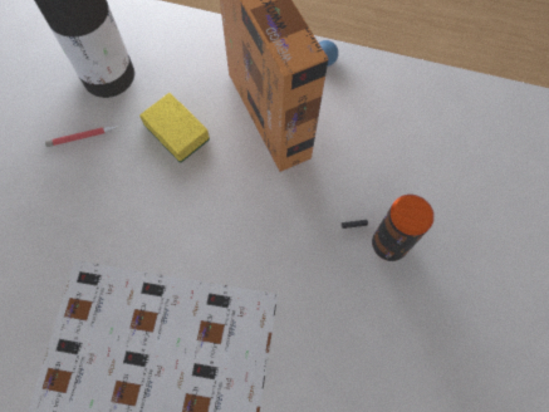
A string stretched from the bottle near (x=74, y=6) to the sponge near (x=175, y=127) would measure twenty-two centimetres.
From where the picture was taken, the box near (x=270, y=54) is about fifty-eight centimetres away.
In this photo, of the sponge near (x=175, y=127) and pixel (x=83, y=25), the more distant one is the sponge near (x=175, y=127).
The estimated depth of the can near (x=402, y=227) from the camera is sixty-four centimetres.
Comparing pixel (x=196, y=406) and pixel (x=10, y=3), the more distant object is pixel (x=10, y=3).
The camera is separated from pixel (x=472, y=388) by seventy centimetres.
